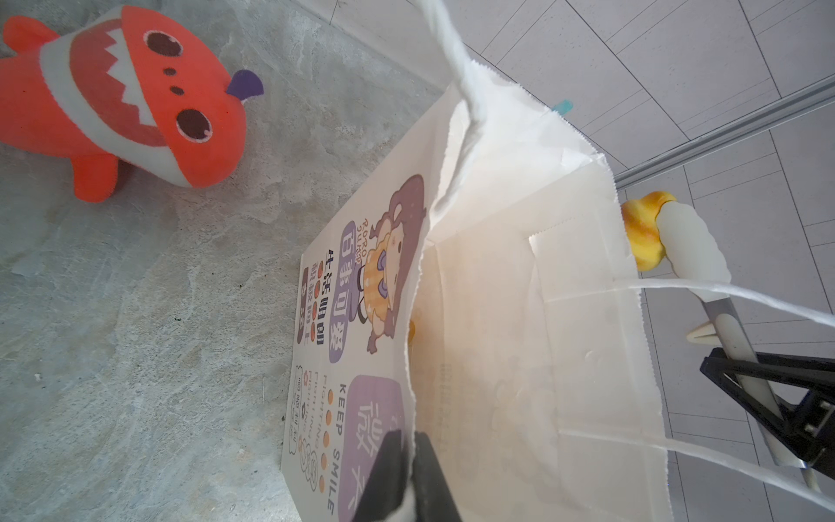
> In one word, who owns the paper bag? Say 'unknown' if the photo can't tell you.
Unknown
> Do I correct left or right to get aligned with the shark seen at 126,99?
left
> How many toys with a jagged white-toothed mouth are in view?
Just one
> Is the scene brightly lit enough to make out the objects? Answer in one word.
Yes
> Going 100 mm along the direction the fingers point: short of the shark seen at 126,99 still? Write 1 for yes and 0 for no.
1
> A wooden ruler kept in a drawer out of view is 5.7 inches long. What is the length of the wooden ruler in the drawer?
5.7 inches
